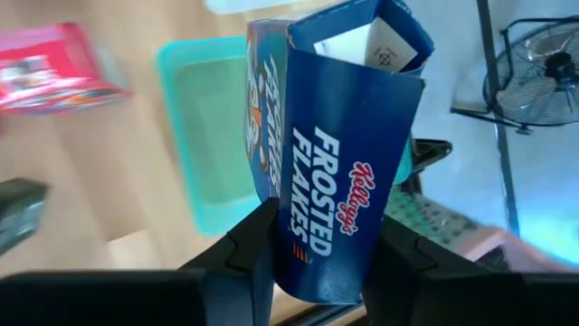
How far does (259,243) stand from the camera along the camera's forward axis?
0.071 m

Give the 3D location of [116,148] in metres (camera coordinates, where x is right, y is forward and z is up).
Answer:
(-0.185, 0.315, 0.014)

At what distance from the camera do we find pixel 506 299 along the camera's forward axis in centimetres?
3.8

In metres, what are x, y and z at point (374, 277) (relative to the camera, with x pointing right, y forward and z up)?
(0.024, 0.080, -0.032)

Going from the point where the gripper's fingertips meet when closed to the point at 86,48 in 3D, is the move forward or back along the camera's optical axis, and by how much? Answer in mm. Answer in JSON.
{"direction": "forward", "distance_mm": 89}

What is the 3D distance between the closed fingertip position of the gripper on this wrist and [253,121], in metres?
0.048

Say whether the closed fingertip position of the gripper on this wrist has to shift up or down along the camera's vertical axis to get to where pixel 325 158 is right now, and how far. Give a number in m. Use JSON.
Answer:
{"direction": "up", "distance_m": 0.019}

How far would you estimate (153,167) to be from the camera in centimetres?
32.9

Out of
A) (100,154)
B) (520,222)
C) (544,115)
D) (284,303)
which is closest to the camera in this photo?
(100,154)

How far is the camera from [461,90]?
1513 millimetres

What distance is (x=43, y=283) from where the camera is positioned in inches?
1.33

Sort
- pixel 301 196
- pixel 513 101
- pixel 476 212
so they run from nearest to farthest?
pixel 301 196, pixel 513 101, pixel 476 212

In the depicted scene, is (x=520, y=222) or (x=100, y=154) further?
(x=520, y=222)

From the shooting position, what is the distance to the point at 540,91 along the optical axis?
1263 millimetres

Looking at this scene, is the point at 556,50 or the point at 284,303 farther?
the point at 556,50

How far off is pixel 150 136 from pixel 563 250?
2.677 meters

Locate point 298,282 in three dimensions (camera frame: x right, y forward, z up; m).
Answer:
(0.003, 0.080, -0.033)

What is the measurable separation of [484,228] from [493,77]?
1621 millimetres

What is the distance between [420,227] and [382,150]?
25.1 cm

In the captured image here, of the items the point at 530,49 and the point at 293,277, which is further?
the point at 530,49

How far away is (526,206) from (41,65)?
2.314m

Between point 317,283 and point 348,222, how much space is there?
21mm

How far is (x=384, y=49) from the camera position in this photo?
0.224 ft

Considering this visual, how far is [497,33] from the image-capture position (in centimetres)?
153.7

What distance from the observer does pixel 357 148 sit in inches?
2.41

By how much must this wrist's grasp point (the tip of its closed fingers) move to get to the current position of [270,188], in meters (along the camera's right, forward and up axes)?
(-0.018, 0.005, 0.008)

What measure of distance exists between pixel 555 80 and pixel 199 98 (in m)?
1.565
